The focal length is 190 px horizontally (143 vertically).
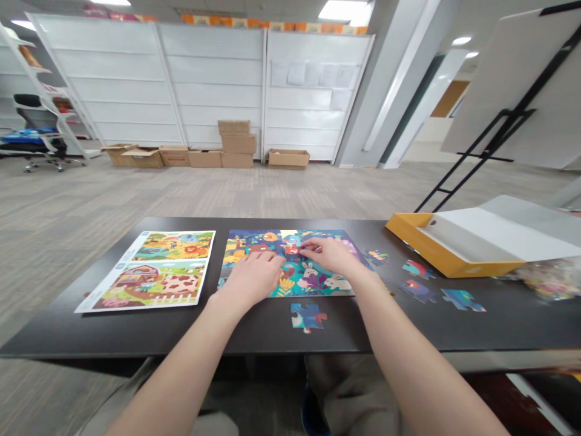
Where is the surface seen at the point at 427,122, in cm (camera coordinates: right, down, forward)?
(177.1, -166.3, 276.1)

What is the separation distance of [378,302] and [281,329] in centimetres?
15.0

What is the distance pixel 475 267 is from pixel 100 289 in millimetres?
687

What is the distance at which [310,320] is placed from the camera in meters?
0.29

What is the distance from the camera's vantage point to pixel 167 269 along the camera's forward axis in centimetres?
34.0

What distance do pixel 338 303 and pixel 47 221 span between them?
2190 mm

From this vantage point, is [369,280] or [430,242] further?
[430,242]

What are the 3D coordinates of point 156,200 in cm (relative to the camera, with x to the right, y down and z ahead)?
(-126.2, -22.1, 162.2)

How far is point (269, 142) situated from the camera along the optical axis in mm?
2703

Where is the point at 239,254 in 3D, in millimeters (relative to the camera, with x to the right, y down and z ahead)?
(-115, 107, 404)

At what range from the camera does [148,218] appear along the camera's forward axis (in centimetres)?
137.3

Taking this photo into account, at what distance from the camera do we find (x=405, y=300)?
0.36 meters

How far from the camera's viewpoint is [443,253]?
0.43 metres

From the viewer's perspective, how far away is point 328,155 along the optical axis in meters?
3.06

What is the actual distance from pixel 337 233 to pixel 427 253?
0.20 metres

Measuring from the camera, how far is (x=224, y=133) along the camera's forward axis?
7.279 ft

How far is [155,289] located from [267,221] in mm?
1223

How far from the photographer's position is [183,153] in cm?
242.9

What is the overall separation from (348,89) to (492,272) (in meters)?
2.91
